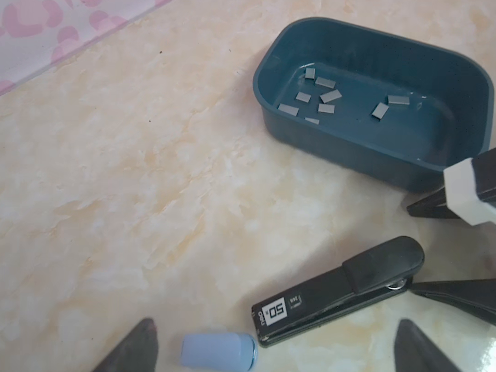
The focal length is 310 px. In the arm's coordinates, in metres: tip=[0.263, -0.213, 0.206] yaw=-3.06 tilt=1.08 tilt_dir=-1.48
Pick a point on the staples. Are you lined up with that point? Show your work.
Staples: at (333, 96)
Where the gripper would land if it went straight down: (277, 371)
Error right in the picture: about 0.078 m
Error up in the picture: about 0.281 m
Picture right, in the arm's axes = (cos(yaw), sin(yaw)) = (cos(-3.06), sin(-3.06)) = (-0.997, -0.082)
Picture up, in the arm's axes = (-sin(yaw), cos(yaw)) = (0.082, -0.997)
Move = error right * picture right + error up * picture up = 0.078 * (-0.997, -0.082) + 0.281 * (0.082, -0.997) = (-0.055, -0.287) m
Goal = tip + move = (0.263, -0.213) + (-0.055, -0.287) = (0.208, -0.500) m
Distance to move = sqrt((-0.055)^2 + (-0.287)^2) = 0.292 m
Lined up (within 0.02 m)? 0.292 >= 0.02, so no
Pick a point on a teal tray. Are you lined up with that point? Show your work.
Teal tray: at (344, 151)
Where the gripper would land if it went straight down: (277, 371)
Error right in the picture: about 0.075 m
Error up in the picture: about 0.176 m
Picture right, in the arm's axes = (cos(yaw), sin(yaw)) = (cos(-3.06), sin(-3.06)) = (-0.997, -0.082)
Picture up, in the arm's axes = (-sin(yaw), cos(yaw)) = (0.082, -0.997)
Move = error right * picture right + error up * picture up = 0.075 * (-0.997, -0.082) + 0.176 * (0.082, -0.997) = (-0.060, -0.182) m
Goal = tip + move = (0.263, -0.213) + (-0.060, -0.182) = (0.203, -0.395) m
Distance to move = sqrt((-0.060)^2 + (-0.182)^2) = 0.192 m
Lined up (within 0.02 m)? 0.192 >= 0.02, so no
